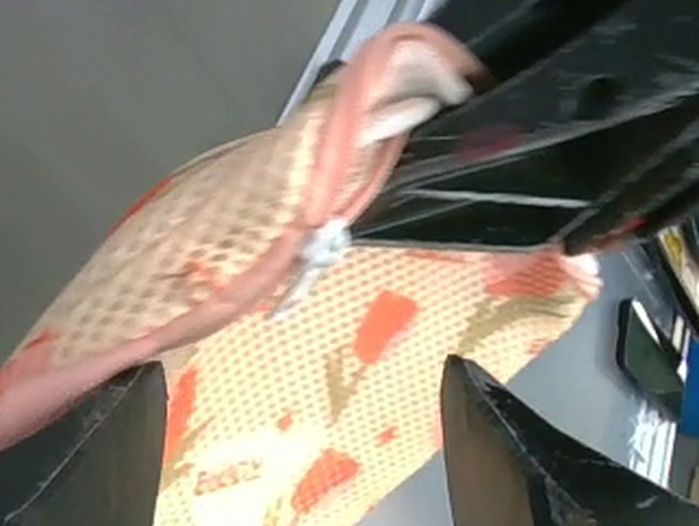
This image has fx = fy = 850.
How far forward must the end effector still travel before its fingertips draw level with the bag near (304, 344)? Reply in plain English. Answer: About 4.4cm, forward only.
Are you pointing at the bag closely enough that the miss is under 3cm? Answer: No.
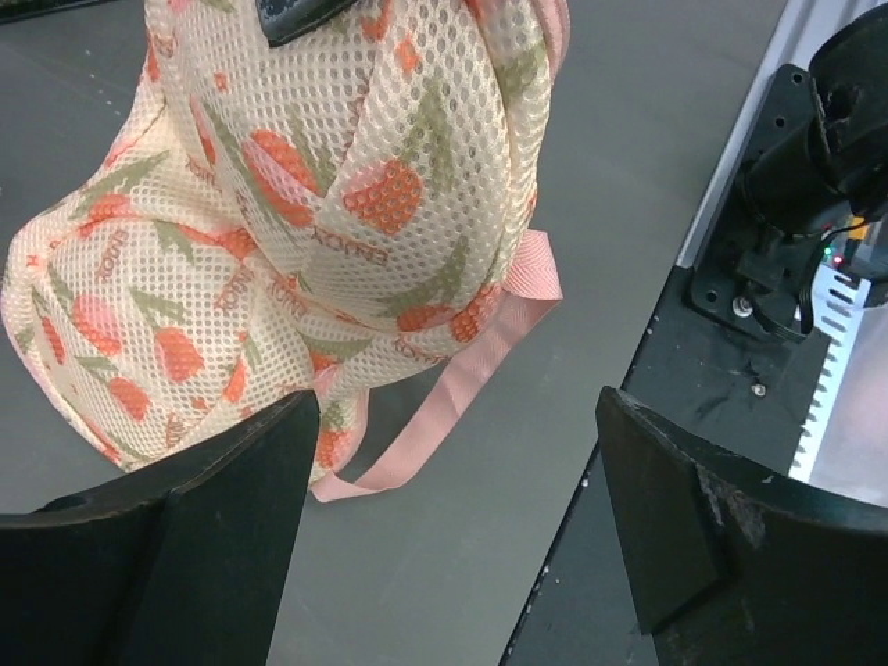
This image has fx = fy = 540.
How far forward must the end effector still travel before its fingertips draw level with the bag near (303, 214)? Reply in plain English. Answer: About 3.4cm, forward only.
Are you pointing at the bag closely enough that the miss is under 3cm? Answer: No.
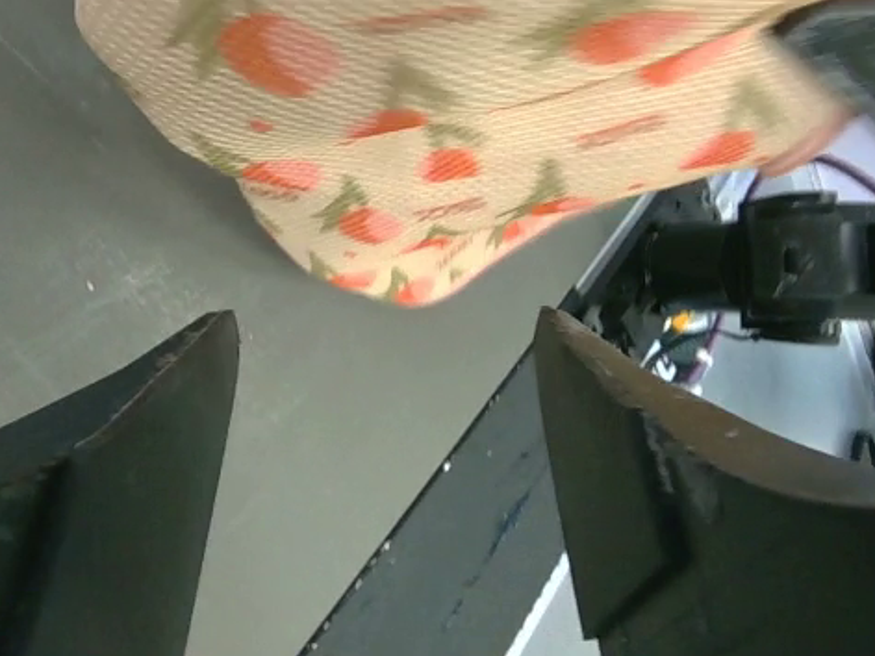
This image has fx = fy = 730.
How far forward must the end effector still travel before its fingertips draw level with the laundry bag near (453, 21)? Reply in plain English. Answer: About 4.6cm, forward only.
